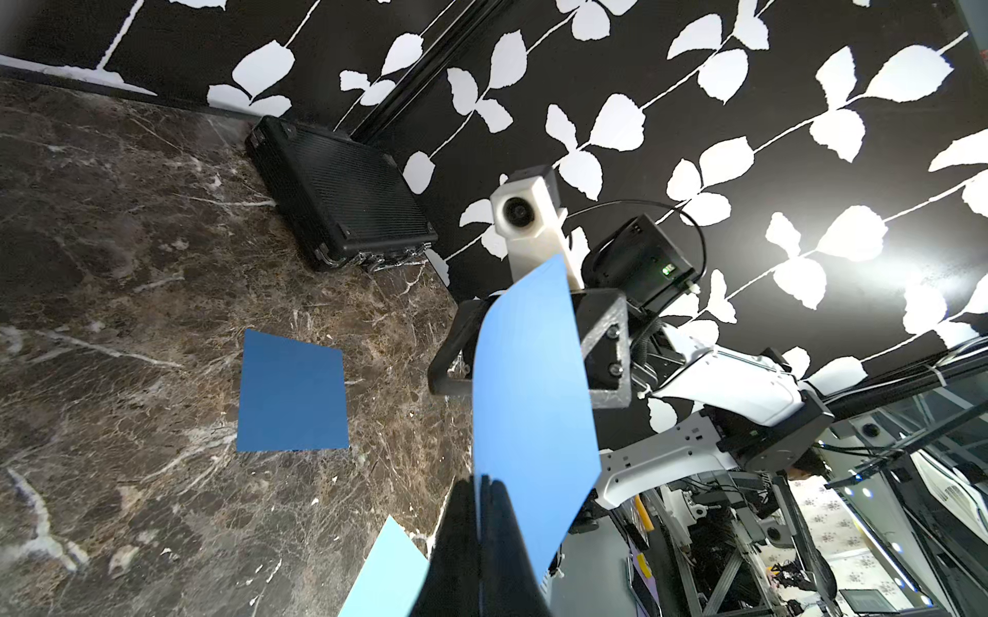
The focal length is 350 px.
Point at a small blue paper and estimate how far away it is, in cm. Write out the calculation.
Position in the image: (293, 391)
Opposite edges: (292, 340), (292, 450)
Size in pixels = 450 - 340 = 110 px
Physical size ≈ 11.6 cm
Depth = focal length · physical size / size in pixels = 350 · 11.6 / 110 = 36.9 cm
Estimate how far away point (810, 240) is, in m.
0.649
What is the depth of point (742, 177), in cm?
65.3
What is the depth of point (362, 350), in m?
0.489
